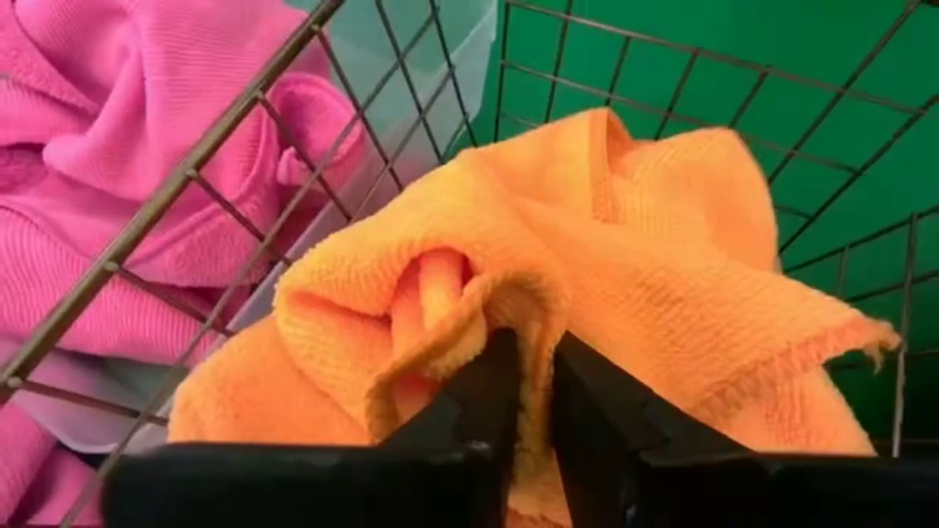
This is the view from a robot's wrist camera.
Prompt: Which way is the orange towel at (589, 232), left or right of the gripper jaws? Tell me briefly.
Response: For the orange towel at (589, 232), it's right.

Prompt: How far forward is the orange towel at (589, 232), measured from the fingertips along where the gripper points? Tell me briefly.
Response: About 1.9 centimetres along the axis.

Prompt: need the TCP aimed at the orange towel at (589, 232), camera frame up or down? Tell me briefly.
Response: Up.

